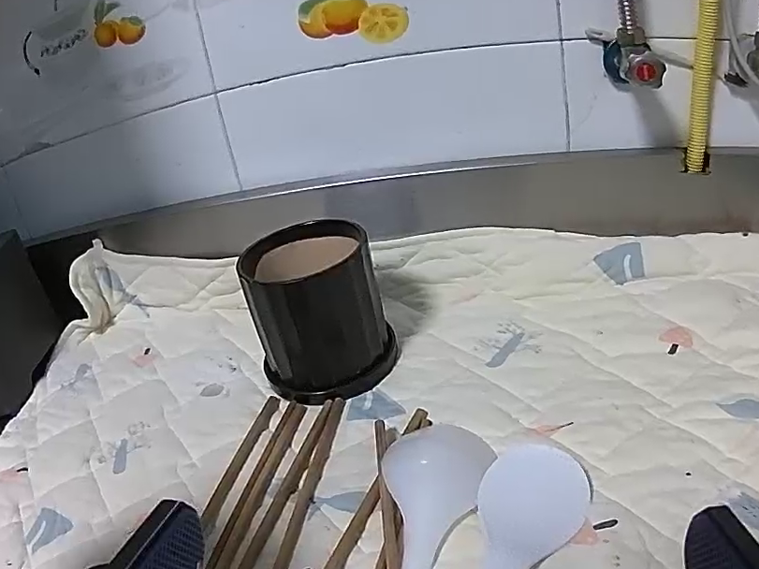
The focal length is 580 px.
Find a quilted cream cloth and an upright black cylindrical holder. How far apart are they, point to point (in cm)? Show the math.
Quilted cream cloth: at (673, 363), depth ≈ 41.8 cm
Upright black cylindrical holder: at (322, 312), depth ≈ 40.1 cm
Gap across the image ≈ 26.6 cm
Depth gap = 41.8 − 40.1 = 1.7 cm
Total distance = √(gap across the image² + depth gap²) = √(26.6² + 1.7²) = 26.7 cm
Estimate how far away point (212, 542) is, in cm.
34.0
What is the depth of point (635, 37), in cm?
41.3
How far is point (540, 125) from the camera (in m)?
0.504
